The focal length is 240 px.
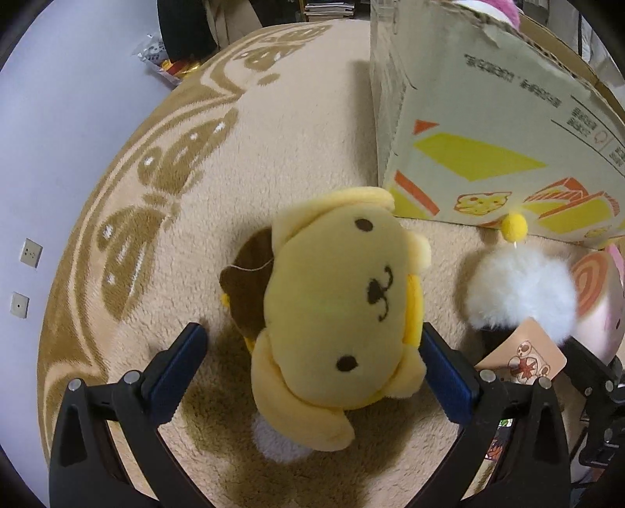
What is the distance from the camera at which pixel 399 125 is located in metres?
0.065

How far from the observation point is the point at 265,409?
78mm

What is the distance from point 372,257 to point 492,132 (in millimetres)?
60

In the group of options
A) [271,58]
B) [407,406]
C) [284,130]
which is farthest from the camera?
[271,58]

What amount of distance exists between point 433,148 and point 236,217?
0.353 ft

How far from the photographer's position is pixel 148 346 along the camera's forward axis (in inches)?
4.41

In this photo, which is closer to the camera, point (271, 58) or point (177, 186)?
point (177, 186)

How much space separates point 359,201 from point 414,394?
3.70 inches

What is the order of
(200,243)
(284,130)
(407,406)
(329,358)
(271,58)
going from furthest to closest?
1. (271,58)
2. (284,130)
3. (200,243)
4. (407,406)
5. (329,358)

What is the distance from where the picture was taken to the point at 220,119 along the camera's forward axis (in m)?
0.191

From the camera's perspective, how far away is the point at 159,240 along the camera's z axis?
13.4 cm

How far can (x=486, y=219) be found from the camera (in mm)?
107

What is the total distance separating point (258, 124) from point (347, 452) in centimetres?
21.6

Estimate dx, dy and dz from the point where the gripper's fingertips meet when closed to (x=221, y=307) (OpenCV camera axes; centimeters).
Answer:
(-4.5, -0.8, -1.4)

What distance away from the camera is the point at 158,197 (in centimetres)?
16.2

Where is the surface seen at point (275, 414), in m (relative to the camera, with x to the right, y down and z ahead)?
(-0.013, 0.059, 0.075)

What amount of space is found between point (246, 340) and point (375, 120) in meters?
0.156

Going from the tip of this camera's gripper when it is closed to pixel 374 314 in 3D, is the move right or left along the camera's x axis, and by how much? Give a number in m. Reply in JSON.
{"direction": "right", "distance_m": 0.021}

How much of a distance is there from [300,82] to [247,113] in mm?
60

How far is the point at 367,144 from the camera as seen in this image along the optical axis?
143mm

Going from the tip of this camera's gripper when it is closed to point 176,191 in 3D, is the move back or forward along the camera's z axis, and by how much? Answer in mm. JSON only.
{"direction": "forward", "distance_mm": 31}

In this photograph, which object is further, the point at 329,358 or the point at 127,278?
the point at 127,278

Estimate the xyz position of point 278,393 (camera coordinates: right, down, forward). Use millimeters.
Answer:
(-11, 49, 75)

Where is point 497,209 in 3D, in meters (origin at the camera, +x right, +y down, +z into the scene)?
(0.097, -0.023, 0.095)

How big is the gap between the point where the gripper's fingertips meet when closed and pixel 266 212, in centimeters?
6.4

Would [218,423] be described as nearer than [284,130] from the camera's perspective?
Yes

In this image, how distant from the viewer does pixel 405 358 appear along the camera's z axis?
7.7 centimetres
